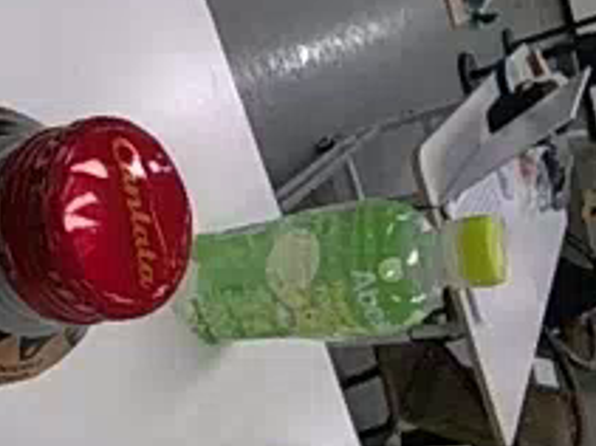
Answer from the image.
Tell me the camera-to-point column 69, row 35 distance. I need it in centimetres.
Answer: I'd say 28.0 cm.
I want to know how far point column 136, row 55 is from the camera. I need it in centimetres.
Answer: It's about 32.0 cm away.
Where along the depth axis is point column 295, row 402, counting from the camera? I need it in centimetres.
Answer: 39.2 cm or so.
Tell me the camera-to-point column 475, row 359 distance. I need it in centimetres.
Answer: Depth: 112.9 cm.
